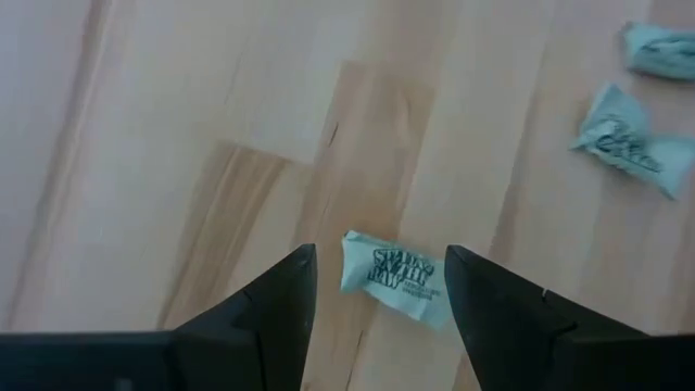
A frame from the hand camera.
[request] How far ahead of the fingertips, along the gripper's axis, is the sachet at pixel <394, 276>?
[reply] 0.03 m.
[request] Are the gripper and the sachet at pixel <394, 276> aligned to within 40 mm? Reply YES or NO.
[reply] YES.
